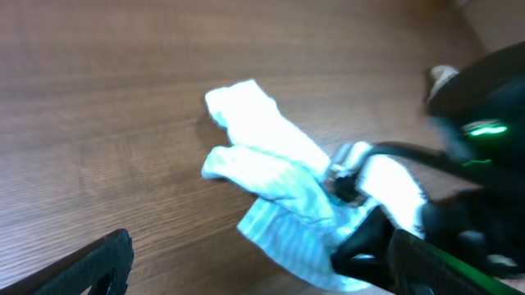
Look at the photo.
[INFO] the striped cloth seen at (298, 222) left-right relation to gripper: Right
[INFO] the striped cloth depth: 26 centimeters
